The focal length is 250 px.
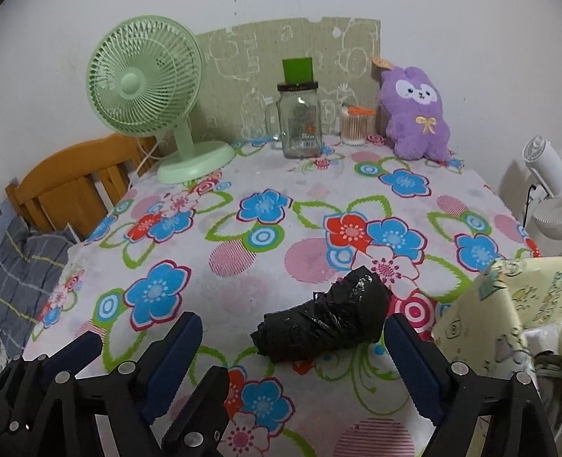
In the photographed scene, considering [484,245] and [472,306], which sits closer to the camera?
[472,306]

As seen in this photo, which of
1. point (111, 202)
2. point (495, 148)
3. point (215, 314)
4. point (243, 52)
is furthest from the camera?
point (111, 202)

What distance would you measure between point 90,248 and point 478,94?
0.886m

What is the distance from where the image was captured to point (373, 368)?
0.522 feet

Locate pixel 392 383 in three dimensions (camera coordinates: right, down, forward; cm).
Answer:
(8.1, 11.2, 14.6)

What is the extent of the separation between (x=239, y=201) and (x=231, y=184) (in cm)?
6.1

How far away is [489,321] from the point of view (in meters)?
0.089

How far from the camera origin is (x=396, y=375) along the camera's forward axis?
151mm

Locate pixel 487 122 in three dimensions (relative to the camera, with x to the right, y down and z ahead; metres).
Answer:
(0.537, -0.295, 0.460)

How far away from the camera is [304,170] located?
1.362 feet

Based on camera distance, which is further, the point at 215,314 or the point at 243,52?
the point at 243,52

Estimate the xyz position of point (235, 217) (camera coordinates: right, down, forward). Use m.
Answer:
(-0.060, -0.015, 0.332)

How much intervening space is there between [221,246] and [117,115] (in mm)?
292

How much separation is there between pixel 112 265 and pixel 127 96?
25.4 cm

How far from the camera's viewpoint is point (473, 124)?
47.3 cm

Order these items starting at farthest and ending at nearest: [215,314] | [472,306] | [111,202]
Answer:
[111,202], [215,314], [472,306]

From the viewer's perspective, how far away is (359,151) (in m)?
0.459

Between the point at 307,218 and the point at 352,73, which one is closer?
the point at 307,218

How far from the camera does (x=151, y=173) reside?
520mm

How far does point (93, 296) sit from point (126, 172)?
1.676 ft

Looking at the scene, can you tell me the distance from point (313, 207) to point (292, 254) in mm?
88

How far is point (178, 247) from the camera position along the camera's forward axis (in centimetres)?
29.9

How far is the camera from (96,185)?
66.3 centimetres
